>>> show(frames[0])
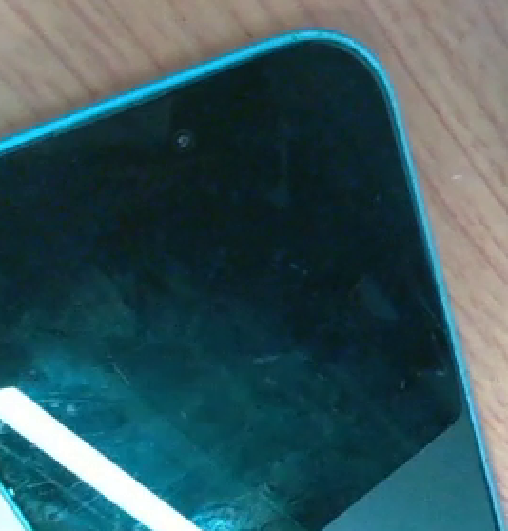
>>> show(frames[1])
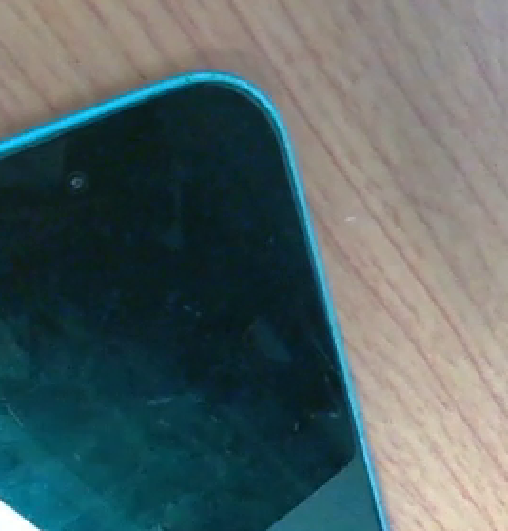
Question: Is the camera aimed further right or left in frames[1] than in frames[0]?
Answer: Right

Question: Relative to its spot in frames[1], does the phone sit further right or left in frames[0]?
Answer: Right

